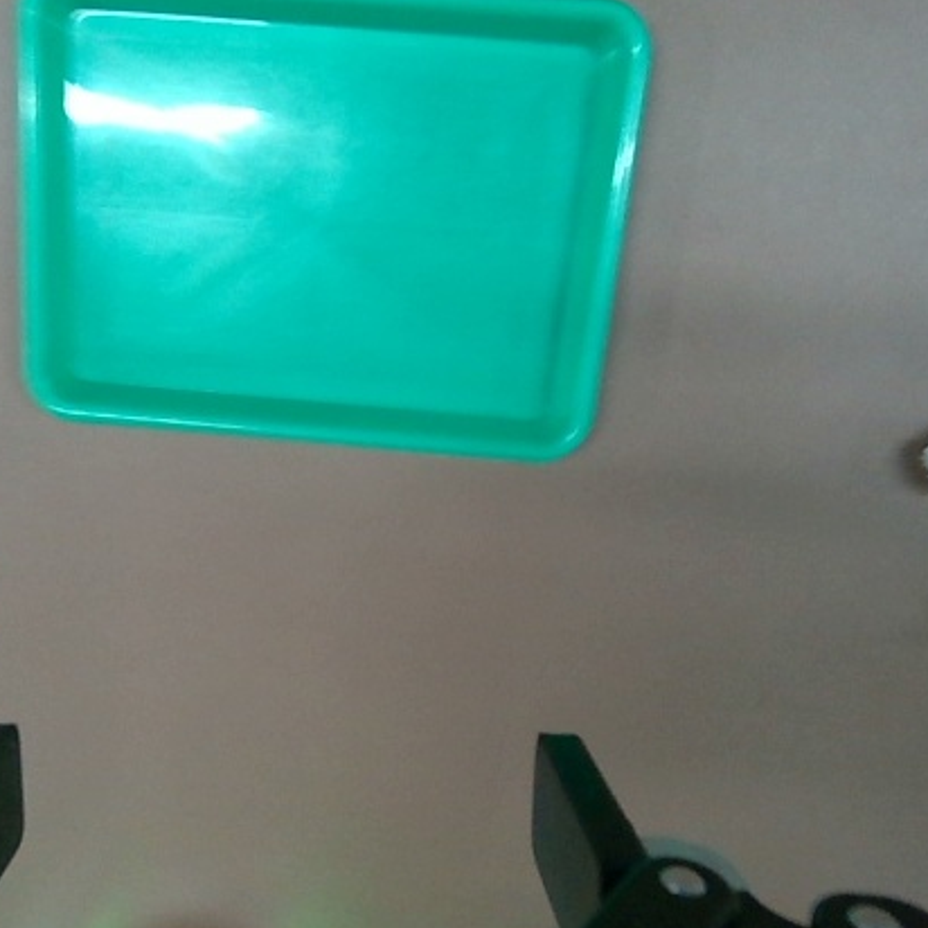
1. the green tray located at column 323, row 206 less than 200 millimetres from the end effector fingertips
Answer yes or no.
no
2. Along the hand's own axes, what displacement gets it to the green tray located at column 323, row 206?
right: 4 millimetres, then up: 175 millimetres, then forward: 358 millimetres
